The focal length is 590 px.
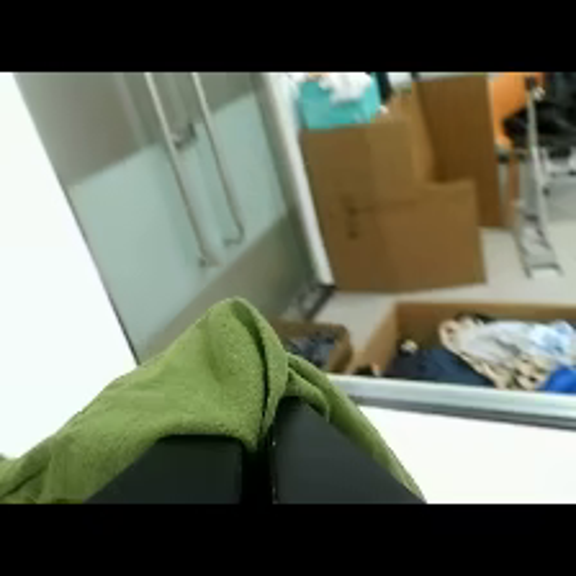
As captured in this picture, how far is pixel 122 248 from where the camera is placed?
207.0 cm

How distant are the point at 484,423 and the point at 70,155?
4.726 ft

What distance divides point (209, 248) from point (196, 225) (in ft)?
0.423

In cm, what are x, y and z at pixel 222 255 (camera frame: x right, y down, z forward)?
(-11.6, -26.6, 249.9)

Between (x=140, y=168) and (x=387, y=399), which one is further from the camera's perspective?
(x=140, y=168)

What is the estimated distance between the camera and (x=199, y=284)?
2411 mm

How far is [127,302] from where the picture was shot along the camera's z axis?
6.911ft

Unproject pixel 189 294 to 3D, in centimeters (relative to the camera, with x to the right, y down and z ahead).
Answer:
(-24.4, -9.7, 236.8)

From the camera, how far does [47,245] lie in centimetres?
123.3

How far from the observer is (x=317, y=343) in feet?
7.024

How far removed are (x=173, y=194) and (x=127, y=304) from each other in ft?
1.551

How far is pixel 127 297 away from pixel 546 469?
1506 millimetres

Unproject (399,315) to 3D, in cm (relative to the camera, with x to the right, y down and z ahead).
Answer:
(55.6, -1.4, 218.8)

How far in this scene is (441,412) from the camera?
1131 millimetres

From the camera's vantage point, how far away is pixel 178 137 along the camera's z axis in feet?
7.294

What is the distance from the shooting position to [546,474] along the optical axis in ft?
3.089

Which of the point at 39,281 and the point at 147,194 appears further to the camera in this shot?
the point at 147,194

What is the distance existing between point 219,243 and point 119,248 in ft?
1.758

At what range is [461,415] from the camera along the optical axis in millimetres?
1105

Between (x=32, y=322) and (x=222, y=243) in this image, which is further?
(x=222, y=243)

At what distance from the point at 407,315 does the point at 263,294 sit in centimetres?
78.3
